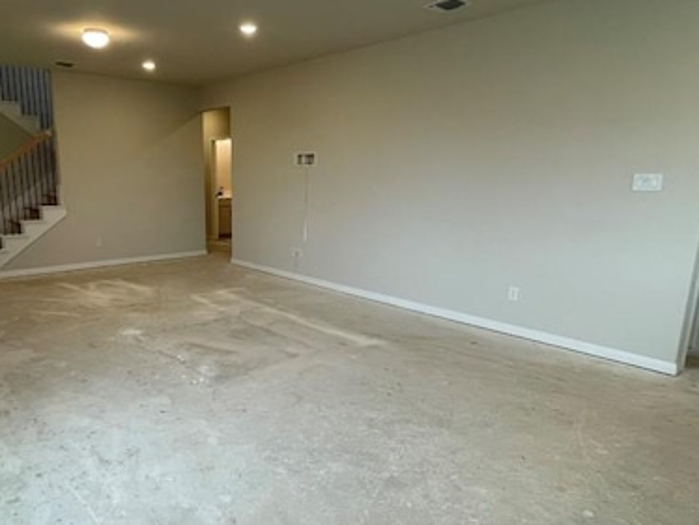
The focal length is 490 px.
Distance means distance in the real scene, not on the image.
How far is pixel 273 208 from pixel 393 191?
6.77 feet

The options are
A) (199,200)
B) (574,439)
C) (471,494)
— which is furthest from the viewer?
(199,200)

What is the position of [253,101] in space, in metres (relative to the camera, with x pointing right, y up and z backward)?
(-1.41, 2.27, -6.88)

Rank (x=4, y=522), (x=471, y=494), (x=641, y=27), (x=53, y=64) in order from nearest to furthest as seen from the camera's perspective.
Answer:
1. (x=4, y=522)
2. (x=471, y=494)
3. (x=641, y=27)
4. (x=53, y=64)

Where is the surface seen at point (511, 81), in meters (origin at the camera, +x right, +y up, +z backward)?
(1.34, 1.56, -4.57)

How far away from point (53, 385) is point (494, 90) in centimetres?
432

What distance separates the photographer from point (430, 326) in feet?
16.0

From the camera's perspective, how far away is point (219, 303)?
5.24 metres

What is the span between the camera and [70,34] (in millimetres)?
4572

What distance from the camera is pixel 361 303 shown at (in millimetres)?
5609

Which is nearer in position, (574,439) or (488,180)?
(574,439)

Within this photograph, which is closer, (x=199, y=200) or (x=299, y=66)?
(x=299, y=66)

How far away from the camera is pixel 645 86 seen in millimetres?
3937

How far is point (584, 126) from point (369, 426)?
298cm

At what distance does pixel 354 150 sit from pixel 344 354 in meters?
2.72

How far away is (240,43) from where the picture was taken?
5.18 m

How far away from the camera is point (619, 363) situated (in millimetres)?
4149

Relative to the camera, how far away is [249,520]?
6.45 ft

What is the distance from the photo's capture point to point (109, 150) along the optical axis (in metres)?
6.77

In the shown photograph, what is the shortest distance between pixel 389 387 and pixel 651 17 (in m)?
3.17

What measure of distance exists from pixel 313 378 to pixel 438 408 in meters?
0.86

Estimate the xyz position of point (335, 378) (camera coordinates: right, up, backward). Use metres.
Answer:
(-0.13, -0.82, -3.46)

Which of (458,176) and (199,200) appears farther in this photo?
(199,200)
